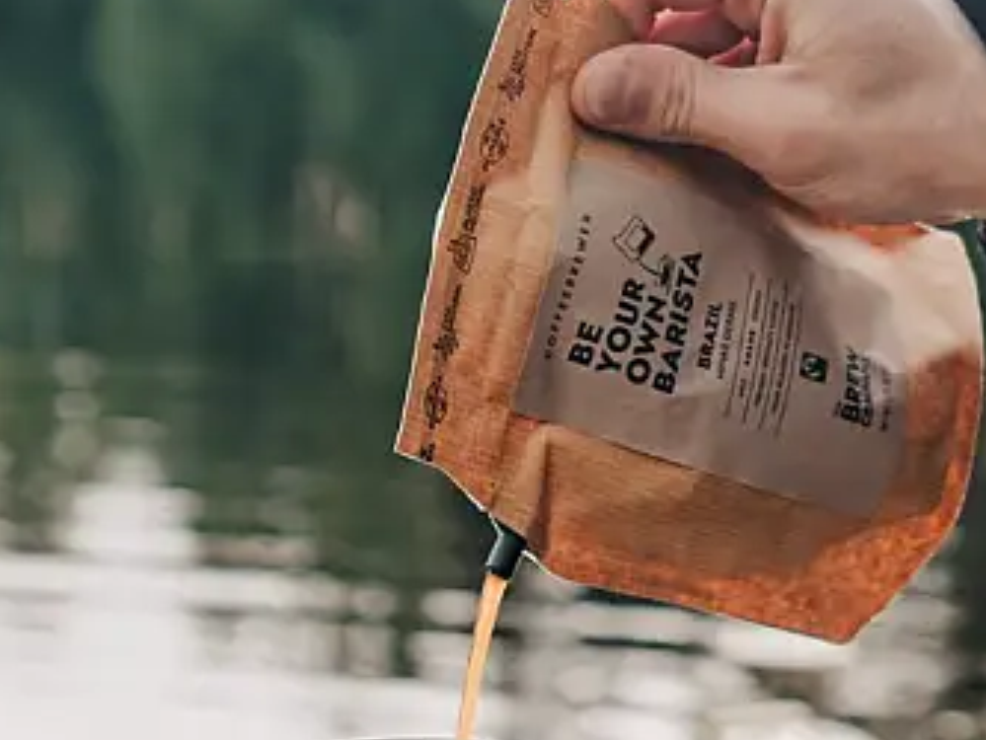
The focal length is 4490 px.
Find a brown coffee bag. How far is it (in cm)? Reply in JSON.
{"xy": [685, 353], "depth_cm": 113.4}
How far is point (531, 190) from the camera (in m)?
1.113
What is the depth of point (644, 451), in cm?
114.5
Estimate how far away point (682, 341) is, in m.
1.133
